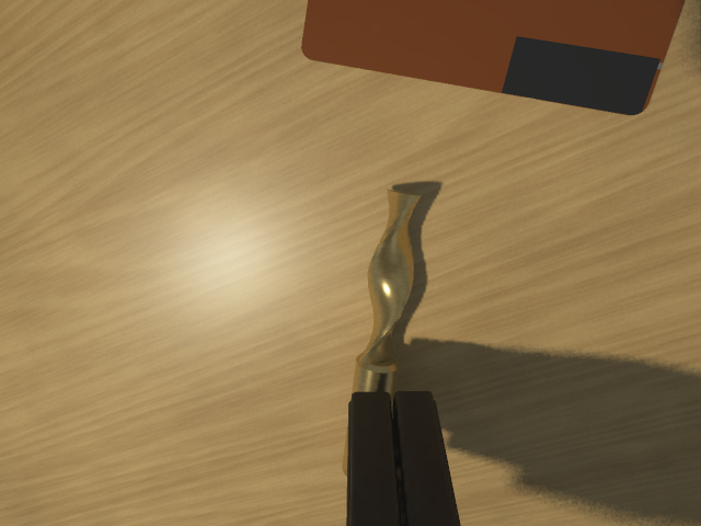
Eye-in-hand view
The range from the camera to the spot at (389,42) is 108 millimeters.
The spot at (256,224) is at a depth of 126 millimeters.
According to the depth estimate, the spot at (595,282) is 113 millimeters from the camera.
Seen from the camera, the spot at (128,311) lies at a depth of 141 millimeters.
